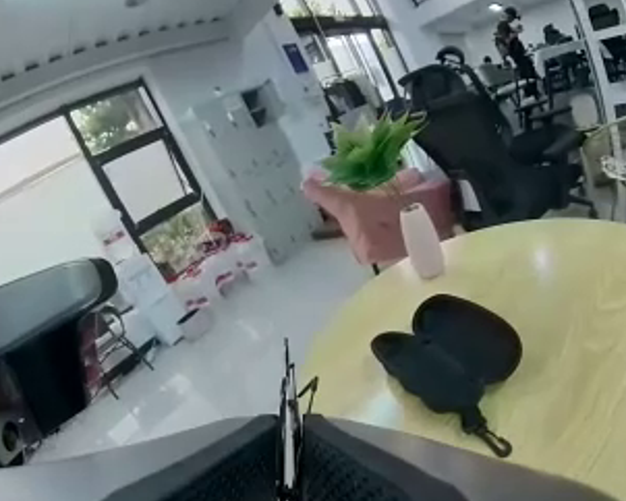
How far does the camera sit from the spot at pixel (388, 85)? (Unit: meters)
Approximately 5.949 meters
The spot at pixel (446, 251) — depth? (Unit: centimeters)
Approximately 60.2 centimeters
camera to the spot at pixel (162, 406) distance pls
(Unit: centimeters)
Approximately 184.9 centimeters
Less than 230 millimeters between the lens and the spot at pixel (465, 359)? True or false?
False
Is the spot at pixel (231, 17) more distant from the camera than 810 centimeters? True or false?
False
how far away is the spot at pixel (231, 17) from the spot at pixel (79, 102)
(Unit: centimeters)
Approximately 203.3 centimeters
